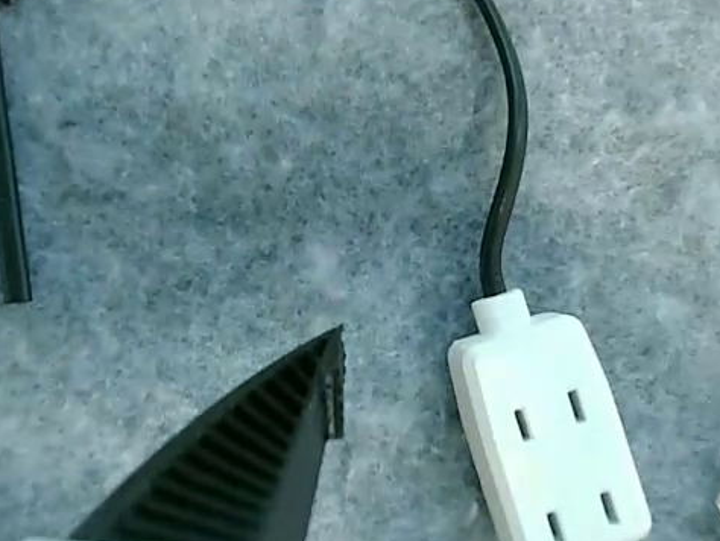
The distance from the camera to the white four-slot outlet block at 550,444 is 7.4in.
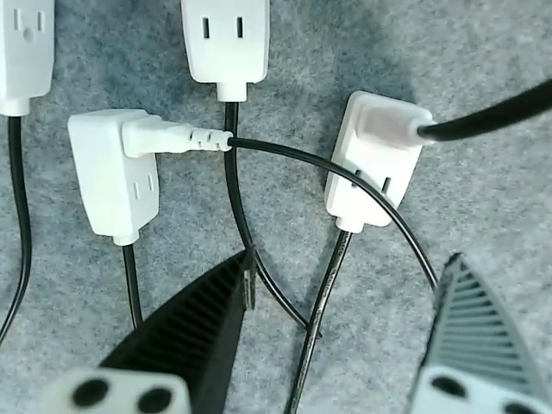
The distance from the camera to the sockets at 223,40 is 6.8in.
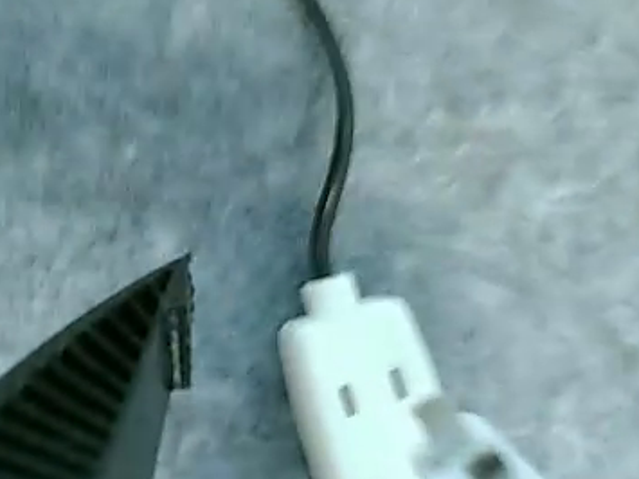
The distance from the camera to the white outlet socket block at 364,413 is 7.1in.
